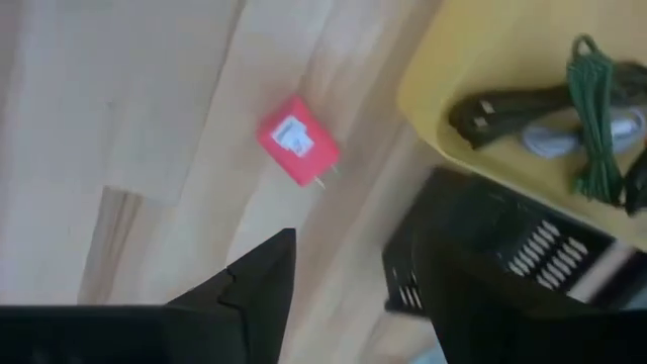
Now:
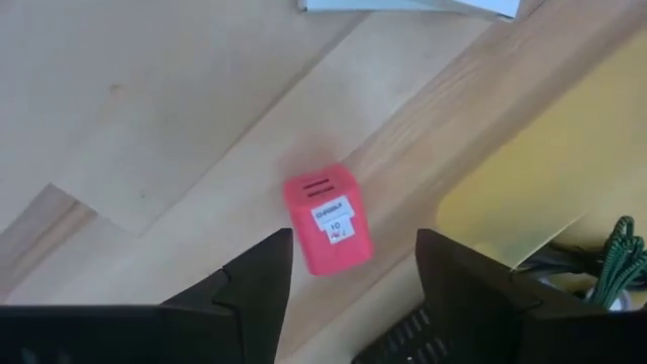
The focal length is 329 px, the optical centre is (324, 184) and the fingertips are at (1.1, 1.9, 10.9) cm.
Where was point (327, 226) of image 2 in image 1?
[290, 145]
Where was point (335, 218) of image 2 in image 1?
[293, 136]
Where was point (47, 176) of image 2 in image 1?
[99, 182]
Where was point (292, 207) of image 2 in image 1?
[259, 138]
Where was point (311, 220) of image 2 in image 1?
[276, 144]
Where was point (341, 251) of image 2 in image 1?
[310, 161]
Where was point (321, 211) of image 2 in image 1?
[280, 134]
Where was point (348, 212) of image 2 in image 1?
[301, 128]
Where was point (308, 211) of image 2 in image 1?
[270, 137]
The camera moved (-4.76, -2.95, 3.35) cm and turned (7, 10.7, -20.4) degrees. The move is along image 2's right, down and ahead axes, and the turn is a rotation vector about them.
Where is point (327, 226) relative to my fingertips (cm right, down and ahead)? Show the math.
Same point in image 1: (290, 145)
Lens distortion: small
With the camera's turn undone = (290, 145) rotated by (-7, -10.7, 20.4) degrees = (237, 163)
Shift in x = 237 - 327 = -90 px
Pixels from centre = 237 - 324 = -87 px
Depth = (focal length × move right - pixels from centre × move ahead) / shift = (329 × (-4.76) - (-87) × 3.35) / (-90) = (-1566.04 - (-291.45)) / (-90) = -1274.59 / (-90) = 14.2 cm
Right of the camera = (x - centre x) × depth / focal length = (327 - 324) × 14.2 / 329 = 0.1 cm
Down from the camera = (y - centre y) × depth / focal length = (226 - 184) × 14.2 / 329 = 1.8 cm
From the fingertips = (right, down, depth) - fingertips = (0.1, 1.8, 14.2) - (1.1, 1.9, 10.9) = (-1.0, -0.1, 3.3) cm
Between the fingers? no
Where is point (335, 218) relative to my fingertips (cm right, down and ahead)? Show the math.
Same point in image 1: (293, 136)
Lens distortion: small
With the camera's turn undone = (293, 136) rotated by (-7, -10.7, 20.4) degrees = (243, 156)
Shift in x = 243 - 335 = -92 px
Pixels from centre = 243 - 324 = -81 px
Depth = (focal length × move right - pixels from centre × move ahead) / shift = (329 × (-4.76) - (-81) × 3.35) / (-92) = (-1566.04 - (-271.35)) / (-92) = -1294.69 / (-92) = 14.1 cm
Right of the camera = (x - centre x) × depth / focal length = (335 - 324) × 14.1 / 329 = 0.5 cm
Down from the camera = (y - centre y) × depth / focal length = (218 - 184) × 14.1 / 329 = 1.5 cm
From the fingertips = (right, down, depth) - fingertips = (0.5, 1.5, 14.1) - (1.1, 1.9, 10.9) = (-0.6, -0.4, 3.2) cm
Between the fingers? no
